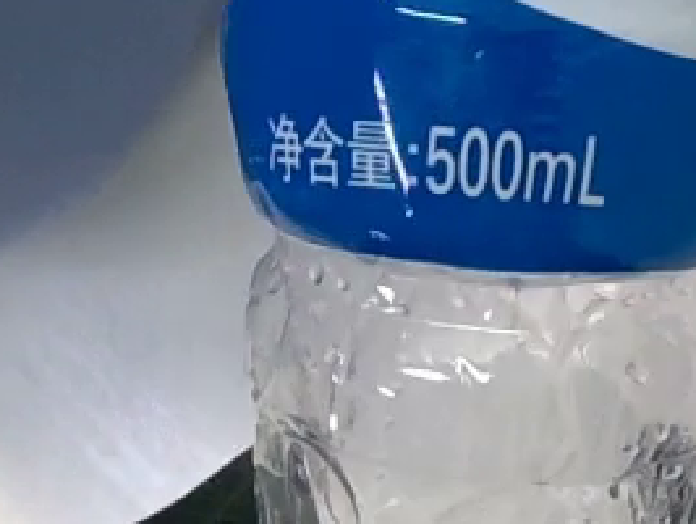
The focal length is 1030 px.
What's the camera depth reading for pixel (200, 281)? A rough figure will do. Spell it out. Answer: thirty-one centimetres
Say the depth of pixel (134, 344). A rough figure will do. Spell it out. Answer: thirty-two centimetres
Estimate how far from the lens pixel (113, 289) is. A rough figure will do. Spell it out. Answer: thirty-two centimetres
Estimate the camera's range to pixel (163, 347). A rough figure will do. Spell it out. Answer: thirty-two centimetres
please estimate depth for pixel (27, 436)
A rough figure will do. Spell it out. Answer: thirty-three centimetres
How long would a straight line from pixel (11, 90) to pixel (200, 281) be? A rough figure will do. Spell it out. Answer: eight centimetres
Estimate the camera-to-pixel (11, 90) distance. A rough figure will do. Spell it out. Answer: thirty-four centimetres
